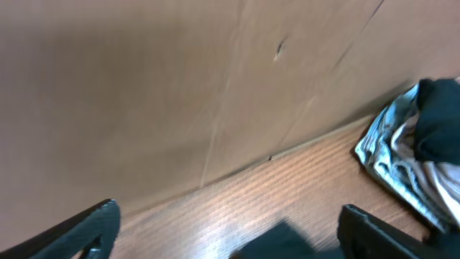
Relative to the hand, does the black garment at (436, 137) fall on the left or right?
right
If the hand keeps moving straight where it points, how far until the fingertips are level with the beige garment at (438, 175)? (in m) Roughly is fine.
0.18m
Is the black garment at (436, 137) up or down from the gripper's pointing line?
down
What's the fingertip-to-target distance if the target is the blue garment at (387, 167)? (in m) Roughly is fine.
0.36m
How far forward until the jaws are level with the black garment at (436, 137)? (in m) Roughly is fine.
0.20m
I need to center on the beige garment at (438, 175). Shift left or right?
right
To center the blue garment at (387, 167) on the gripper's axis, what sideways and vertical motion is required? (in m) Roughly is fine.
0.24m to the right / 0.14m down
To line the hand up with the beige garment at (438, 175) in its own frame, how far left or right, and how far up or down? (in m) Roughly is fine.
0.28m to the right / 0.12m down
